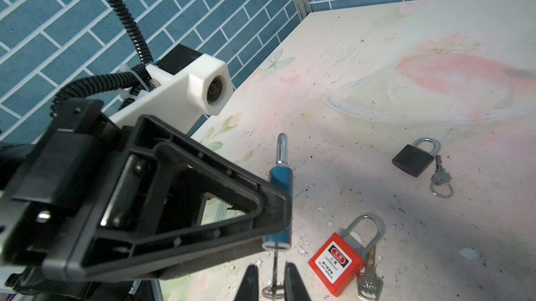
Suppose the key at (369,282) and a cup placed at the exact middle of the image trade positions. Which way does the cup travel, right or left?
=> right
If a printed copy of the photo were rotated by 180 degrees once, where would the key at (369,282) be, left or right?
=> left
